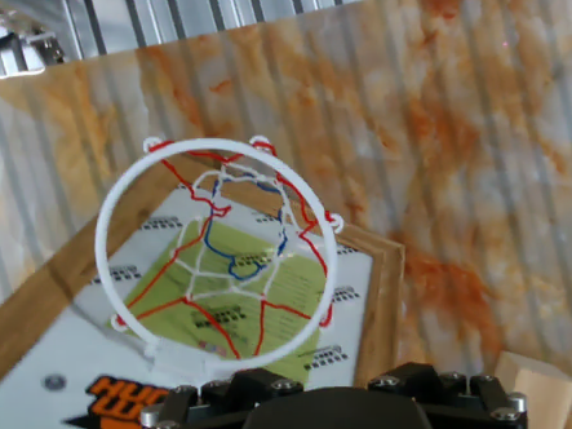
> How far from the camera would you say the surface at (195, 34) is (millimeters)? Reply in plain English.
It's 592 mm away.
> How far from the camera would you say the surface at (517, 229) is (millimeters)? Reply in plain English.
It's 583 mm away.
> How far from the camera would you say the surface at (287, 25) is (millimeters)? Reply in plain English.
It's 584 mm away.
